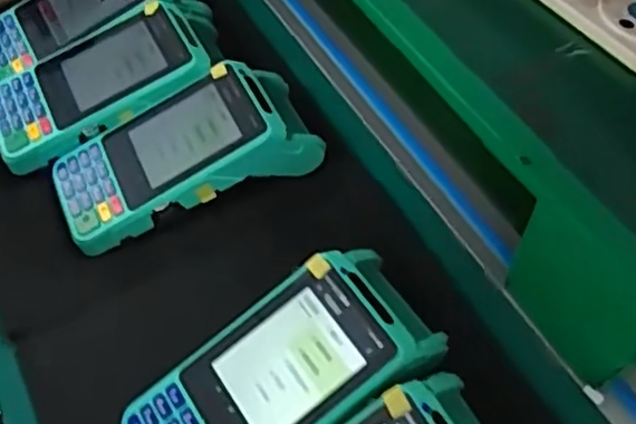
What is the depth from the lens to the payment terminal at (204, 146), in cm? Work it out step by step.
Opposite edges: (58, 199), (295, 109)
Actual size parallel to the image plane ≈ 17.0 cm
Size in the image = sqrt((295 - 58)^2 + (199 - 109)^2) = 254 px
Focal length ≈ 700 px
Distance from the camera = focal length * actual size / size in the image = 700 * 17.0 / 254 = 46.9 cm
